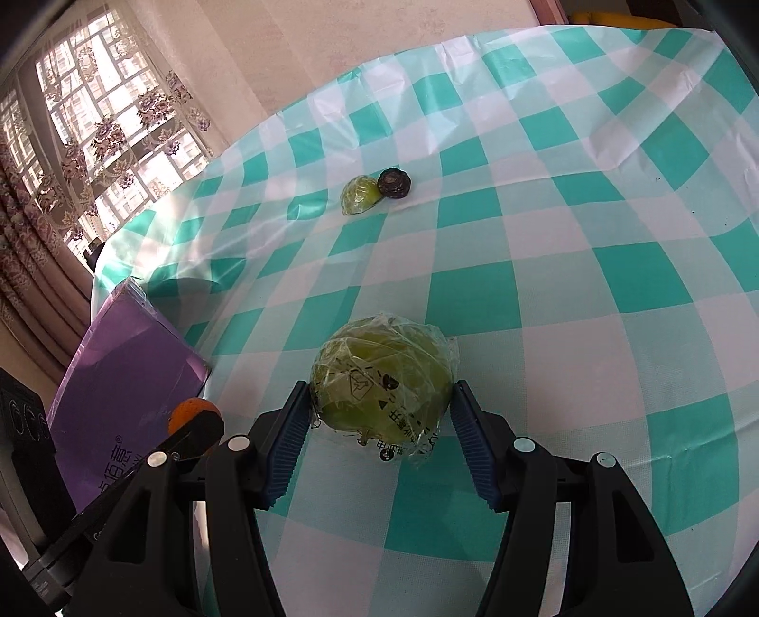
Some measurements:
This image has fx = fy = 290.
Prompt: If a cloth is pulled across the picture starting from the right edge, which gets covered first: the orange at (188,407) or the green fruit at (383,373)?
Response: The green fruit.

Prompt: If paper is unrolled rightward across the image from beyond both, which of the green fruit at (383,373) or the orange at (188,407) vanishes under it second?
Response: The green fruit.

